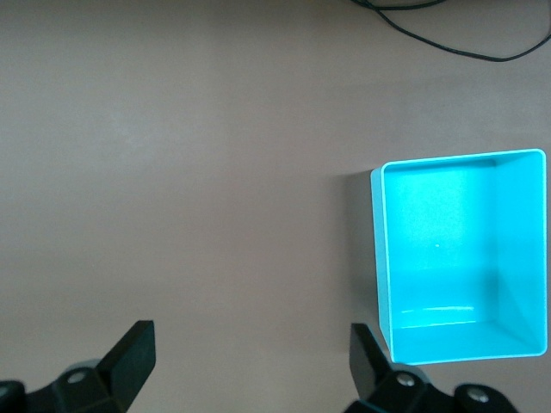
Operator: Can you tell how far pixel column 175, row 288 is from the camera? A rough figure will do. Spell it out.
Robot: six hundred fifteen millimetres
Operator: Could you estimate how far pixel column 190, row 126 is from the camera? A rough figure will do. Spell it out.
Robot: five hundred eighty-one millimetres
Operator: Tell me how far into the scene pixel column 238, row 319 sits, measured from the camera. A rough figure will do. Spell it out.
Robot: six hundred nineteen millimetres
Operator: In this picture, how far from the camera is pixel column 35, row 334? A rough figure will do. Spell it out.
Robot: six hundred twenty-nine millimetres
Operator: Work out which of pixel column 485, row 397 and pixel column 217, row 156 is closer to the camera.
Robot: pixel column 485, row 397
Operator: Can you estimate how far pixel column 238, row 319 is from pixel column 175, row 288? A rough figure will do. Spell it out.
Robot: one hundred thirty-one millimetres
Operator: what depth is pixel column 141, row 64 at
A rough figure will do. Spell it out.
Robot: five hundred seventy-one millimetres
